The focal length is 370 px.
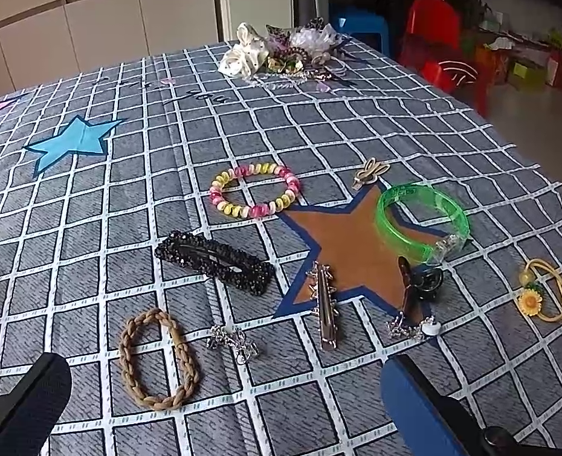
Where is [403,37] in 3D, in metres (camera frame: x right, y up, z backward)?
(0.618, 0.909, -1.565)

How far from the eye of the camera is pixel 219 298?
0.225m

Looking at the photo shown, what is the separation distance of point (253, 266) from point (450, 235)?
15.7cm

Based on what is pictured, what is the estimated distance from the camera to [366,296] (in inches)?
9.05

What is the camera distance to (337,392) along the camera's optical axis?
18.3cm

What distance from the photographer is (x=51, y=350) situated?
18.9 cm

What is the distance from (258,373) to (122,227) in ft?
0.521

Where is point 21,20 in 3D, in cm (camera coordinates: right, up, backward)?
(-92.7, 81.0, -98.7)

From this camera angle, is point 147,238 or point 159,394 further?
point 147,238

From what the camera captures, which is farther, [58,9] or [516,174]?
[58,9]

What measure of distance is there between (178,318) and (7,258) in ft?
0.536

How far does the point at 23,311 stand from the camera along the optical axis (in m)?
0.207

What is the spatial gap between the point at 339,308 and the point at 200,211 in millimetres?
130

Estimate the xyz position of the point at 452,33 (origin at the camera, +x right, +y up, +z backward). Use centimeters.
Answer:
(88.6, 96.1, -153.7)

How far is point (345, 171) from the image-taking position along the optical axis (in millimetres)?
330

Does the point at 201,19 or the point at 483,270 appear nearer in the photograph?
the point at 483,270

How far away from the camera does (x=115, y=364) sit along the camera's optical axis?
0.187 meters

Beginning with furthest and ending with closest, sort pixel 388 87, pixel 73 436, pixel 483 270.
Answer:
pixel 388 87 → pixel 483 270 → pixel 73 436

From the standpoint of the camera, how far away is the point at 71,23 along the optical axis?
1092mm

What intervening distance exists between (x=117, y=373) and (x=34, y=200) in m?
0.211

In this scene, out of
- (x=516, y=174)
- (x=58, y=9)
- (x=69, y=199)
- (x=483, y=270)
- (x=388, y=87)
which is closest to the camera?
(x=483, y=270)

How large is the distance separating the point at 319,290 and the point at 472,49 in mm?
2382

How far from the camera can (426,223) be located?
28.2 cm
